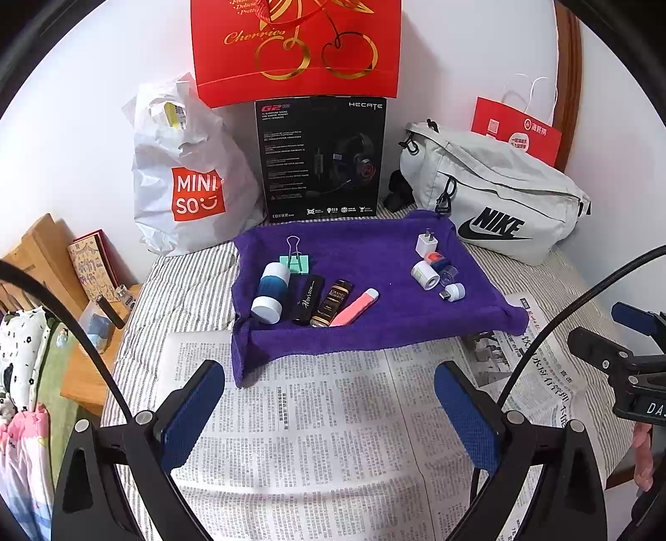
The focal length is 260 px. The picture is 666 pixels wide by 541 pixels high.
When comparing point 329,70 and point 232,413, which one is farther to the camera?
point 329,70

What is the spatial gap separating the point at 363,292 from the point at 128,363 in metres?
0.340

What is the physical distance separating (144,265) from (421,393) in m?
0.725

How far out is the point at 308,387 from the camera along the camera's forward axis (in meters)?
0.244

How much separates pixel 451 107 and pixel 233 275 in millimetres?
556

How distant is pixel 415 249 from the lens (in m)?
0.409

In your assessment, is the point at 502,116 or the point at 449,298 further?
the point at 502,116

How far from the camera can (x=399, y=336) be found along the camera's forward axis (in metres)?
0.269

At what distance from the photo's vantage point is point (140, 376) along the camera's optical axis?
0.235 meters

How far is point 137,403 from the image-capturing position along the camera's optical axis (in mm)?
207

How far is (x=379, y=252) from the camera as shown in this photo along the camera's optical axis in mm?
403

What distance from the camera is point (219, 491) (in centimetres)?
15.2

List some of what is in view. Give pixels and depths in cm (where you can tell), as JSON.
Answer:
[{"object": "black headset box", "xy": [321, 158], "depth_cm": 40.6}, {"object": "brown tube", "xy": [332, 303], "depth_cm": 31.2}, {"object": "blue-and-white bottle", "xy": [271, 292], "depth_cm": 29.4}, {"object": "purple cloth", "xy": [359, 250], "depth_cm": 40.5}, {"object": "grey Nike bag", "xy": [497, 196], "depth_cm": 36.5}, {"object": "wooden stand", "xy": [45, 250]}]

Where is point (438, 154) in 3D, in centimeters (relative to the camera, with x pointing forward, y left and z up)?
(36.9, -17.3, 19.5)

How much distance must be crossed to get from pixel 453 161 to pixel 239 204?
0.362 meters

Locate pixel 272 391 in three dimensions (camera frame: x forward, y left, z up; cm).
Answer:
(23.9, 6.2, -12.4)

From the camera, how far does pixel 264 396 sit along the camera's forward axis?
9.22 inches

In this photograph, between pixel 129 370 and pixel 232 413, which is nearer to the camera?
pixel 232 413
